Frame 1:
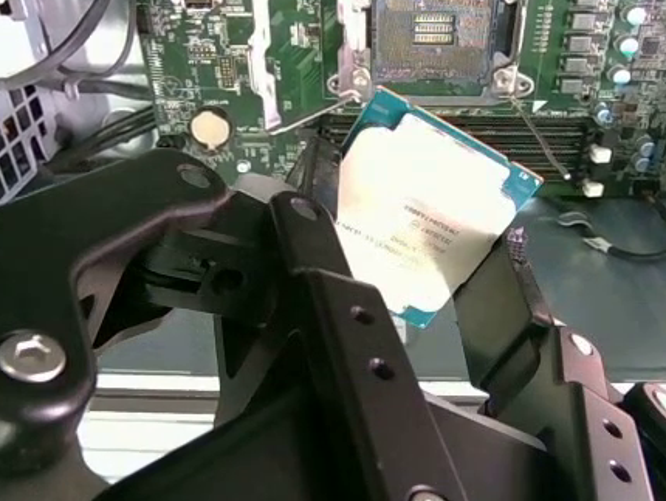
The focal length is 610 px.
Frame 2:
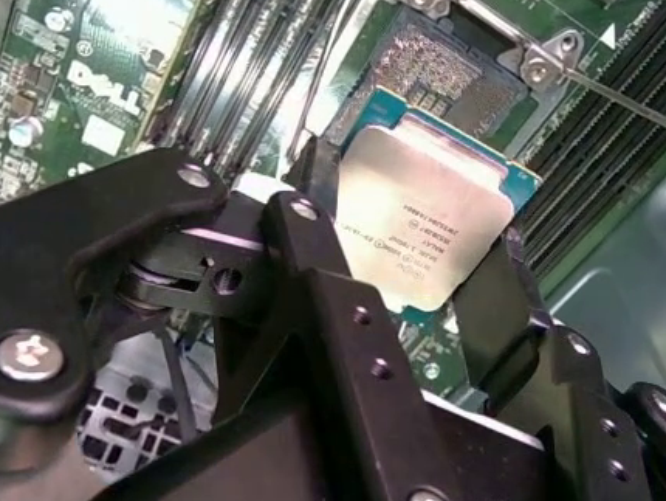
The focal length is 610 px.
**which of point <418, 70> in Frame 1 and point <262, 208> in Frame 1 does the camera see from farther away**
It would be point <418, 70> in Frame 1.

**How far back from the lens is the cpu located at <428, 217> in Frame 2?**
Looks like 14.6 centimetres.

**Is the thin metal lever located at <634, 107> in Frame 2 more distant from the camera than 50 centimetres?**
No

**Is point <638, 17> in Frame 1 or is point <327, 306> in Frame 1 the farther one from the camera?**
That would be point <638, 17> in Frame 1.

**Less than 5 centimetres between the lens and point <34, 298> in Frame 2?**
No

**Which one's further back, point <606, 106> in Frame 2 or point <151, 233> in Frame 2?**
Point <606, 106> in Frame 2.

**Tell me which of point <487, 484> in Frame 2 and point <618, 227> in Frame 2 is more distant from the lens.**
The farther one is point <618, 227> in Frame 2.

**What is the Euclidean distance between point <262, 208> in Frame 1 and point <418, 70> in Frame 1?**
20.6 centimetres

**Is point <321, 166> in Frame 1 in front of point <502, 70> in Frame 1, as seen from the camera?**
Yes

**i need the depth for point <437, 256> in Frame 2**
Somewhere near 15.1 centimetres.

